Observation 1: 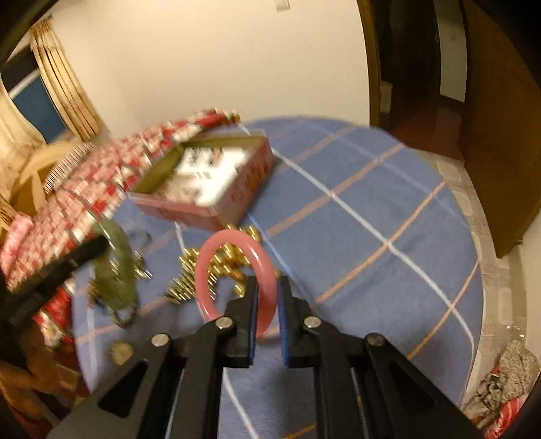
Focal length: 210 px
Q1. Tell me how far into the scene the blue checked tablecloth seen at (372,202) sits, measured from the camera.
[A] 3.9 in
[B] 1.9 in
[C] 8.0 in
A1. C

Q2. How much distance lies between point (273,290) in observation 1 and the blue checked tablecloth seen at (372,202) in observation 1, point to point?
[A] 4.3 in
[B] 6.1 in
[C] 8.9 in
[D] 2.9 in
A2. B

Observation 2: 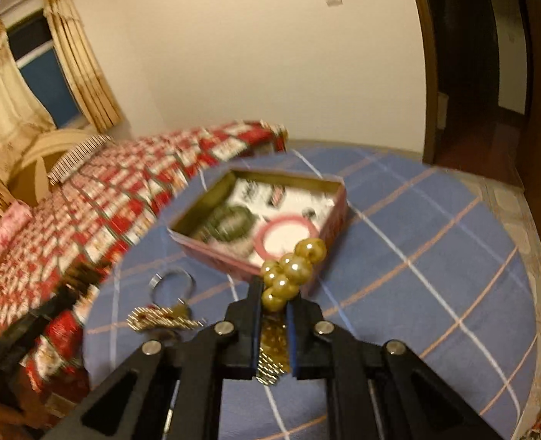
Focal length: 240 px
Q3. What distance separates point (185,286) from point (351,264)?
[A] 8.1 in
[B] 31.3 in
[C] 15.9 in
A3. A

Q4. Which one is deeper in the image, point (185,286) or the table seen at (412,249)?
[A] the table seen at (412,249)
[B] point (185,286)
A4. B

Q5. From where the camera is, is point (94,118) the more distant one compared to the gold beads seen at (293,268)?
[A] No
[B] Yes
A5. B

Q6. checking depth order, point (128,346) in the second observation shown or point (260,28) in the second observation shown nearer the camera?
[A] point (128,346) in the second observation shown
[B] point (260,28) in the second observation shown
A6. A

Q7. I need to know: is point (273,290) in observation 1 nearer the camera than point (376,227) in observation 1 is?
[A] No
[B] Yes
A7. B

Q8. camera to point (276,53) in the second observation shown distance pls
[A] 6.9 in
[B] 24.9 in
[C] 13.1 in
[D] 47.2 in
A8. D

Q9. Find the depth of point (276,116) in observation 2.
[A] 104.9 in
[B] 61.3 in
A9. B

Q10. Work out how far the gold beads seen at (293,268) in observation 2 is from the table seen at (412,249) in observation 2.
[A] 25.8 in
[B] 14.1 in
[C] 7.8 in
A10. C

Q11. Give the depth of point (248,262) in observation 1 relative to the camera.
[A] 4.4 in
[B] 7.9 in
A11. B

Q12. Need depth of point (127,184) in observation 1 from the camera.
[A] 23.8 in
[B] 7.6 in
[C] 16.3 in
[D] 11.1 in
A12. C

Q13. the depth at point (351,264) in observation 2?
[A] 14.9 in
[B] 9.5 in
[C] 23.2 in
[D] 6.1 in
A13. B

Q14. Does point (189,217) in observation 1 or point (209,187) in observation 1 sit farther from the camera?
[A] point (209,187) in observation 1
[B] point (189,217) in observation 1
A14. A

